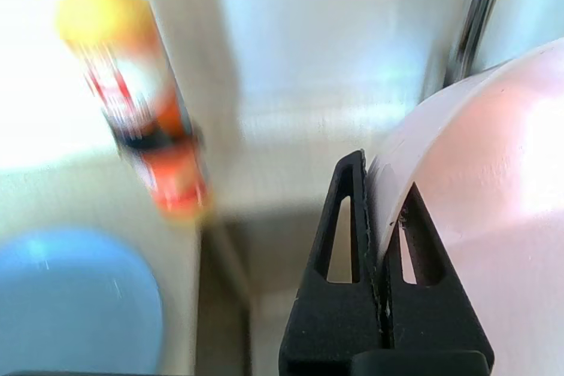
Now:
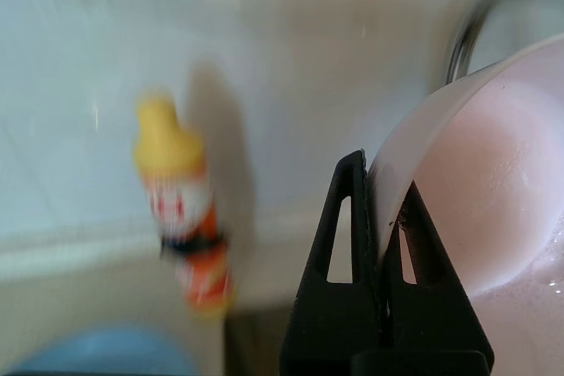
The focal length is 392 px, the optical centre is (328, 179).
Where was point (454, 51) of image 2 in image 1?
out of view
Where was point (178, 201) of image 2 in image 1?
[120, 83]
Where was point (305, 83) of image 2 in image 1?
out of view
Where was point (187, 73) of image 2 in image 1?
out of view
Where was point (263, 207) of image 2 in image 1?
[247, 104]
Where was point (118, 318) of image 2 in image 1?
[78, 222]
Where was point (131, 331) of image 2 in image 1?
[88, 237]
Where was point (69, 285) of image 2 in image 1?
[26, 183]
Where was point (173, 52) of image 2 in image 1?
out of view
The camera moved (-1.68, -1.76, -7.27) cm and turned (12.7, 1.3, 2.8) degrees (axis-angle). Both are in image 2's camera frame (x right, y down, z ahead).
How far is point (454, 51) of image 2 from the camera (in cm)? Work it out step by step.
Match in image 1: out of view, so can't triangulate
Depth by eye ≈ 42.2 cm
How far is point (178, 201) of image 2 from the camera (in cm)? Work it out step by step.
Match in image 1: (120, 83)
Lens distortion: small
Without the rotation = (120, 83) rotated by (-12.7, -1.3, -2.8) degrees = (112, 181)
Disparity in x = 112 - 178 = -66 px
Pixels from centre = 112 - 328 = -216 px
Depth = (focal length · move right - pixels from centre · move ahead) / disparity = (392 · (-1.68) - (-216) · (-7.27)) / (-66) = (-658.56 - 1570.32) / (-66) = -2228.88 / (-66) = 33.8 cm
